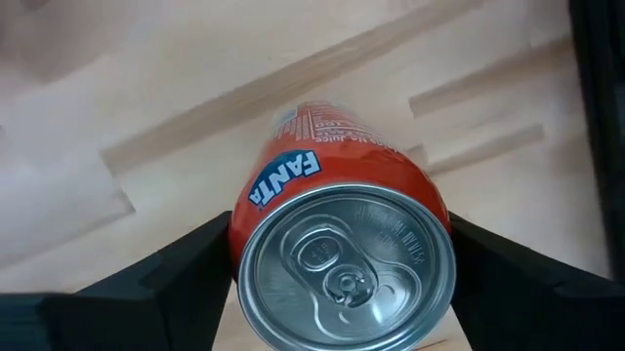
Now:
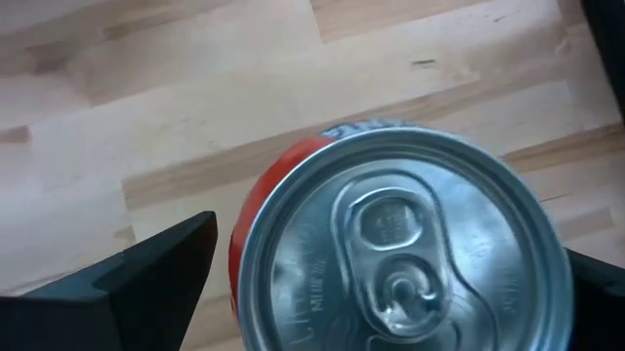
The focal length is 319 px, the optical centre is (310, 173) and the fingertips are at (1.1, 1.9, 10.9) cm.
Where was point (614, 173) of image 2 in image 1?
[557, 88]
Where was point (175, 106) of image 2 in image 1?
[125, 75]
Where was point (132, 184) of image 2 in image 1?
[110, 154]
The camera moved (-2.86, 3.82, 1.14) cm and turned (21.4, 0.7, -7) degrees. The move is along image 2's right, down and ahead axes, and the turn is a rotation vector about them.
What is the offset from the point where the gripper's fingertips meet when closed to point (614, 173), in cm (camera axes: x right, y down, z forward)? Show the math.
Match in image 1: (557, 88)
Lens distortion: small
Corrected for the turn = (557, 88) rotated by (-21.4, -0.7, 7) degrees = (549, 239)
Disparity in y = 239 − 173 = 66 px
Pixels from centre = 239 − 173 = 66 px
Depth = (focal length × move down − pixels from centre × move ahead) / disparity = (319 × 3.82 − 66 × 1.14) / 66 = (1218.58 − 75.24) / 66 = 1143.34 / 66 = 17.3 cm
Right of the camera ≈ 16.8 cm
Down from the camera ≈ 0.0 cm
Offset = (right, down, depth) − fingertips = (16.8, 0.0, 17.3) − (1.1, 1.9, 10.9) = (15.7, -1.9, 6.4) cm
Between the fingers? no
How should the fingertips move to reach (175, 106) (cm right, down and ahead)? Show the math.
Match in image 1: (125, 75)
Lens distortion: small
Corrected for the turn = (125, 75) rotated by (-21.4, -0.7, 7) degrees = (135, 176)
Disparity in y = 176 − 106 = 70 px
Pixels from centre = 176 − 173 = 3 px
Depth = (focal length × move down − pixels from centre × move ahead) / disparity = (319 × 3.82 − 3 × 1.14) / 70 = (1218.58 − 3.42) / 70 = 1215.16 / 70 = 17.4 cm
Right of the camera = (x − centre x) × depth / focal length = (175 − 310) × 17.4 / 319 = -7.4 cm
Down from the camera = (y − centre y) × depth / focal length = (106 − 173) × 17.4 / 319 = -3.7 cm
Offset = (right, down, depth) − fingertips = (-7.4, -3.7, 17.4) − (1.1, 1.9, 10.9) = (-8.5, -5.6, 6.5) cm
Between the fingers? no
